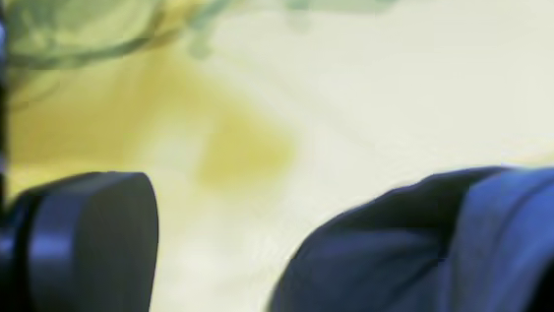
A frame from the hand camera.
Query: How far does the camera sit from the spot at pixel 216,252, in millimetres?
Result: Approximately 251 millimetres.
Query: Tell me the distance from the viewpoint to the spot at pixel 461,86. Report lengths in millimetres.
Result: The spot at pixel 461,86 sits about 245 millimetres away.
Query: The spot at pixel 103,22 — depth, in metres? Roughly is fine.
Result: About 0.35 metres from the camera.
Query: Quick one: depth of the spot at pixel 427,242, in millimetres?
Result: The spot at pixel 427,242 sits about 207 millimetres away.
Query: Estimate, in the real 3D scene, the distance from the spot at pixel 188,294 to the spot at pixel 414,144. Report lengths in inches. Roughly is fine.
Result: They're about 5 inches apart.
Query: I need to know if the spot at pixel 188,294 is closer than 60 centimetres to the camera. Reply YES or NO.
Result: YES
